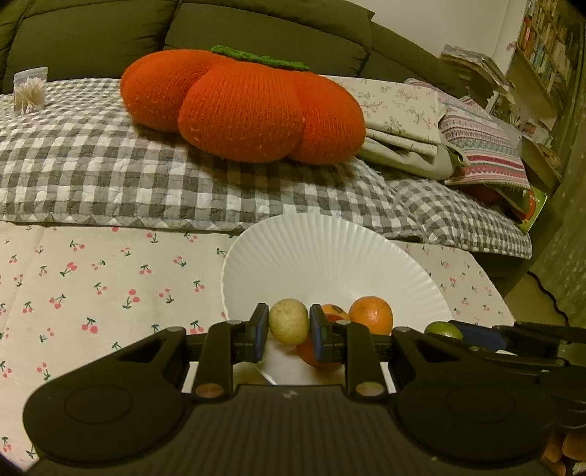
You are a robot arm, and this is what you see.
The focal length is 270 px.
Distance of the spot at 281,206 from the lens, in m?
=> Roughly 0.298 metres.
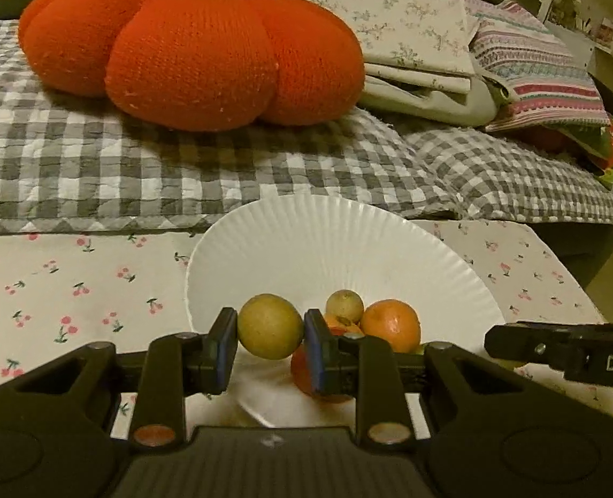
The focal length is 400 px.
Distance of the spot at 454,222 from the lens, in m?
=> Roughly 0.385 metres.
